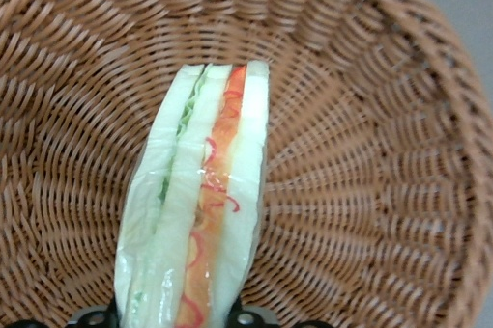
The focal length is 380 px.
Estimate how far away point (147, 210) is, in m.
0.142
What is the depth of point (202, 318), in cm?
12.5
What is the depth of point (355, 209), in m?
0.223
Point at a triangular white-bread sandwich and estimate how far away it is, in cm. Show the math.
Pixel: (189, 231)
Opposite edges: (126, 204), (258, 231)
Size in the image = sqrt((258 - 126)^2 + (231 - 204)^2) = 135 px
Physical size: about 5.2 cm
Depth = focal length * physical size / size in the image = 380 * 5.2 / 135 = 14.6 cm
